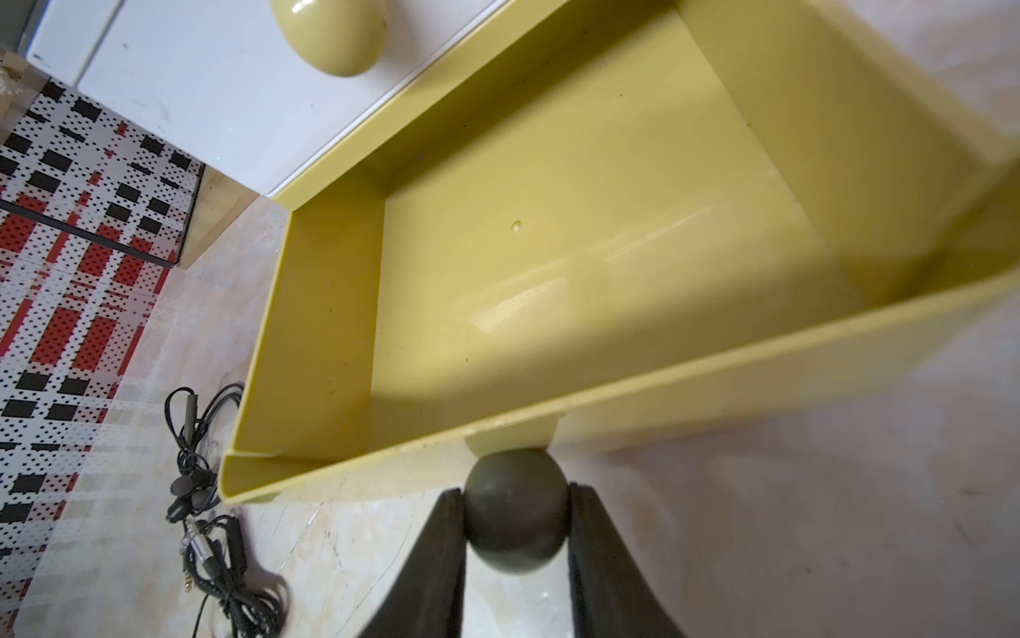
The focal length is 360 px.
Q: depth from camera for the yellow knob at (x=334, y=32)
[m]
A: 0.09 m
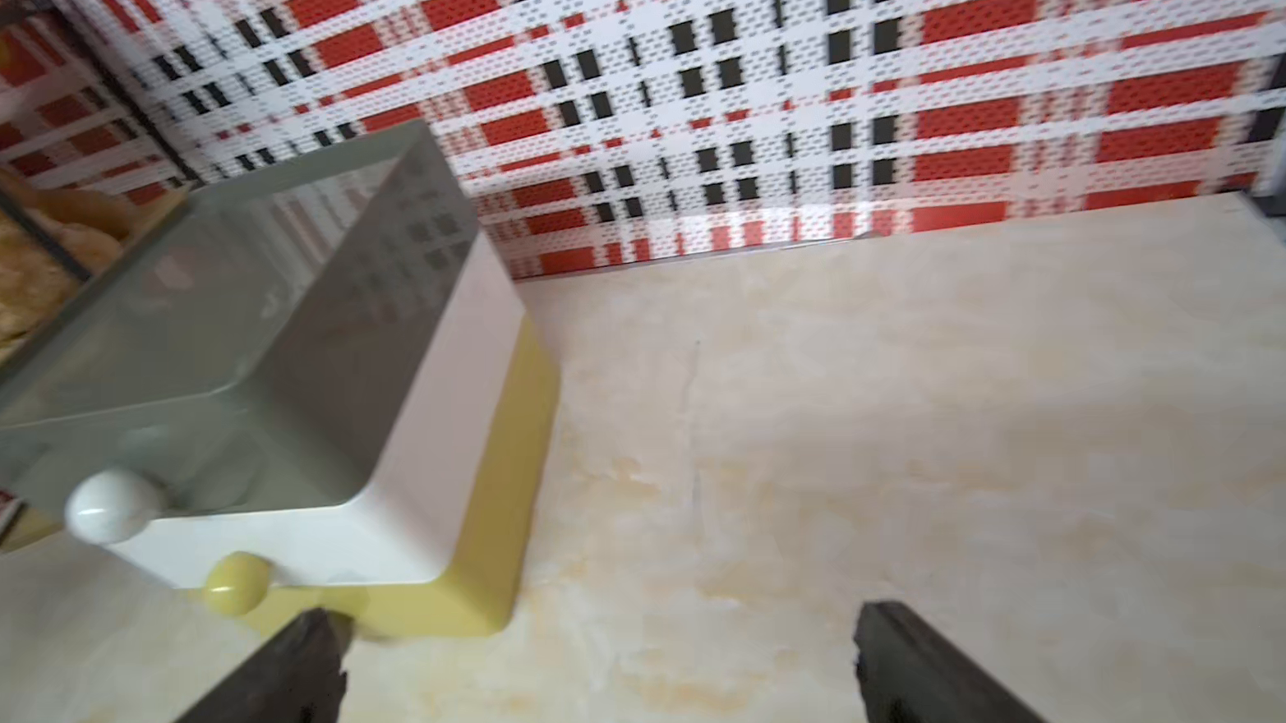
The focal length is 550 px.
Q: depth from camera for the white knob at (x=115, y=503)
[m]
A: 0.23 m
